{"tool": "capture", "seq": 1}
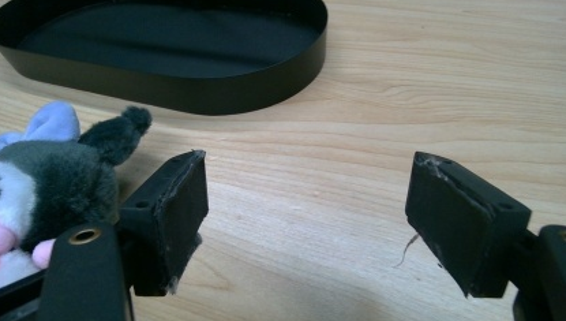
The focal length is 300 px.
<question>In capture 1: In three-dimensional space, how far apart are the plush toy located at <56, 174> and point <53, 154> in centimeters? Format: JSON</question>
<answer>{"value_cm": 1.1}</answer>
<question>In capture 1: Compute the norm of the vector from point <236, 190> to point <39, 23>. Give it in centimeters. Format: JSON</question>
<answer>{"value_cm": 29.7}</answer>
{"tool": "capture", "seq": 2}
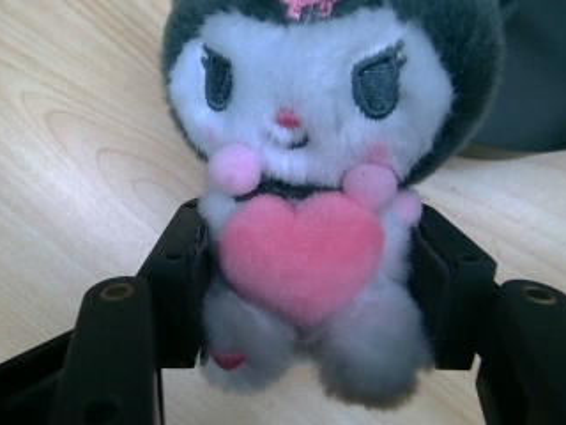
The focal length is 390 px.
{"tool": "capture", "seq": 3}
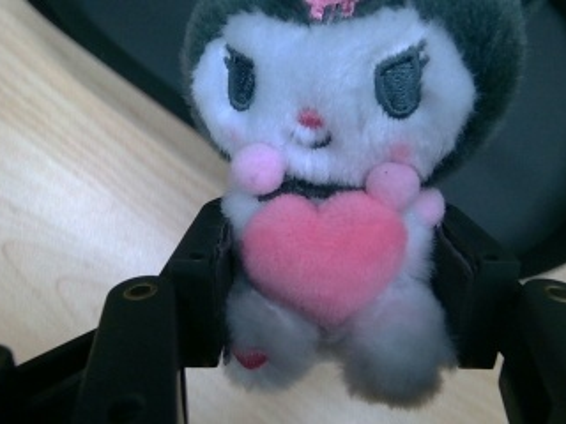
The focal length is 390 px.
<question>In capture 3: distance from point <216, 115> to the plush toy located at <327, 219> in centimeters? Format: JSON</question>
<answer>{"value_cm": 2.6}</answer>
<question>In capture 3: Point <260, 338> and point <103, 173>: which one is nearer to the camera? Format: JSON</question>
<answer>{"value": "point <260, 338>"}</answer>
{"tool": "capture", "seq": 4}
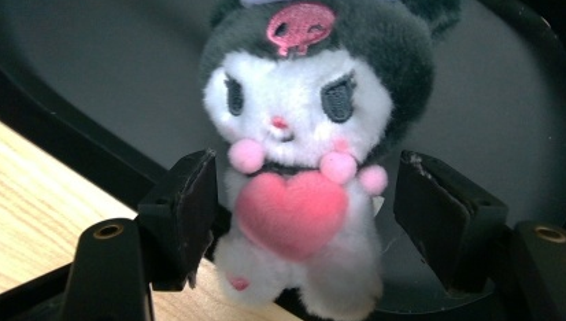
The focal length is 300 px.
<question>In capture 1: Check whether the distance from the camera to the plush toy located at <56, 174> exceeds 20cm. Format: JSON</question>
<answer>{"value": false}</answer>
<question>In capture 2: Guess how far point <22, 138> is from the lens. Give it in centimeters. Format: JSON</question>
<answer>{"value_cm": 17.4}</answer>
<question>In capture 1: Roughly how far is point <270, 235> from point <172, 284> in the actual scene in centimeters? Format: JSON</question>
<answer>{"value_cm": 7.5}</answer>
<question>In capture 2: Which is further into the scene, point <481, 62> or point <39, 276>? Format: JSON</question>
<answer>{"value": "point <39, 276>"}</answer>
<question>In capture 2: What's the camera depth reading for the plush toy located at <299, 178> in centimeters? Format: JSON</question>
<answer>{"value_cm": 6.3}</answer>
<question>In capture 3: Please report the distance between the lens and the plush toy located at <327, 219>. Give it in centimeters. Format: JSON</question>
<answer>{"value_cm": 6.1}</answer>
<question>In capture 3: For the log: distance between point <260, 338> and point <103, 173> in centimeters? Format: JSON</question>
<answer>{"value_cm": 13.8}</answer>
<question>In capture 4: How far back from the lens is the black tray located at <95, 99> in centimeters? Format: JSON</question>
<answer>{"value_cm": 13.3}</answer>
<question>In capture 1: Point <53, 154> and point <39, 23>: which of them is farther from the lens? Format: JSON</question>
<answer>{"value": "point <39, 23>"}</answer>
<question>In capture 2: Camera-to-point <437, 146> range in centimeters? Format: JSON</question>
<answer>{"value_cm": 6.2}</answer>
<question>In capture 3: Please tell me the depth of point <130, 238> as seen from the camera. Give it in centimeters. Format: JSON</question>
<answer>{"value_cm": 17.7}</answer>
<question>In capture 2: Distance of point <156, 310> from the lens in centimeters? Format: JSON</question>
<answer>{"value_cm": 7.2}</answer>
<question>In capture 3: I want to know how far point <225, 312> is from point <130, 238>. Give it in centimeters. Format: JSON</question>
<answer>{"value_cm": 11.6}</answer>
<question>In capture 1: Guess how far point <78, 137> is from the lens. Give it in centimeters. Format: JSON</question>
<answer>{"value_cm": 13.8}</answer>
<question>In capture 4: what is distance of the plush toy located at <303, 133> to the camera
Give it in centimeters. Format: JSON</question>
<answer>{"value_cm": 8.4}</answer>
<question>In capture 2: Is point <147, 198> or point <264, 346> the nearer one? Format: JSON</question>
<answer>{"value": "point <264, 346>"}</answer>
